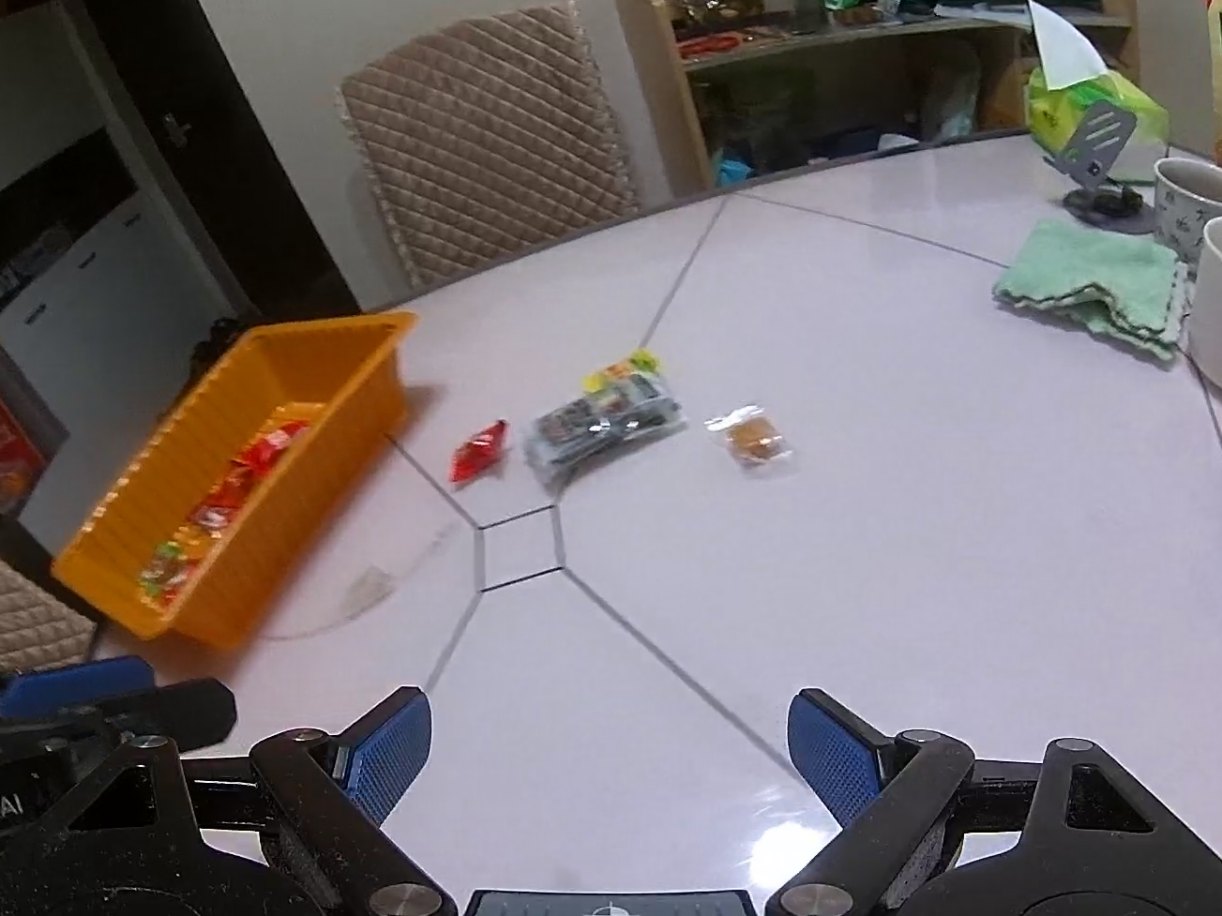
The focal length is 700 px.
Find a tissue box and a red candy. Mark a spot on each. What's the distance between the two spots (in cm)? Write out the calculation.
Tissue box: pixel (1057, 113), depth ≈ 45.8 cm
Red candy: pixel (478, 456), depth ≈ 40.8 cm
Difference in the image plane ≈ 59.0 cm
Depth difference = 45.8 - 40.8 = 5.0 cm
Distance = sqrt(difference in the image plane^2 + depth difference^2) = sqrt(59.0^2 + 5.0^2) = 59.2 cm
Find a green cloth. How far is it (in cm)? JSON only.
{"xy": [1119, 287], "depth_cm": 32.3}
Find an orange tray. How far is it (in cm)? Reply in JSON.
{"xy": [228, 587], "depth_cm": 35.9}
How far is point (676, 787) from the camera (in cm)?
25.9
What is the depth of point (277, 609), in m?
0.394
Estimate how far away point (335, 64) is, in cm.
105.7
